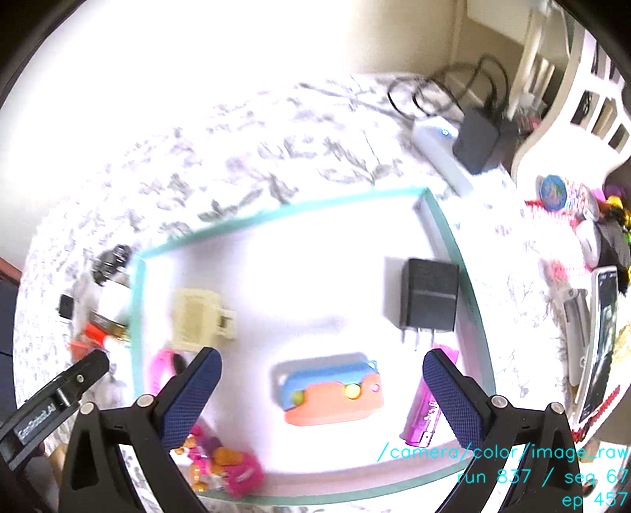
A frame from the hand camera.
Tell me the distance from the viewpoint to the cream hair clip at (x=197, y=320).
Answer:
17.2 cm.
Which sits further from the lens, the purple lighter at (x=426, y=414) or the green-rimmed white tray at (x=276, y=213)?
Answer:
The green-rimmed white tray is the more distant one.
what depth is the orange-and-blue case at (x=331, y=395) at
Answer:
Its depth is about 14.8 cm.
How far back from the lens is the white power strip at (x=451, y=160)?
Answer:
Around 20.1 cm.
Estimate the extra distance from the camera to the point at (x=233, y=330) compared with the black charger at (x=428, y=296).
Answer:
The point at (x=233, y=330) is farther by 3.1 cm.
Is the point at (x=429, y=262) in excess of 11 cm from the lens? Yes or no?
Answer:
yes
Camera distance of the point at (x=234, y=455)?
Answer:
Roughly 13.3 cm from the viewpoint.
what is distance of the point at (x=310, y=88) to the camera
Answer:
Estimated at 31.1 cm.
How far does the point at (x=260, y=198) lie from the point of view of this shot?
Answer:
I'd estimate 23.8 cm.
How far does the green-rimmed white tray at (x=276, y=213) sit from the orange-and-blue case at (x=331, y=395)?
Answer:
About 14.7 cm apart.
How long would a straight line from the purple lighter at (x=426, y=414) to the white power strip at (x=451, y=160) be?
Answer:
Around 23.4 cm, point to point.
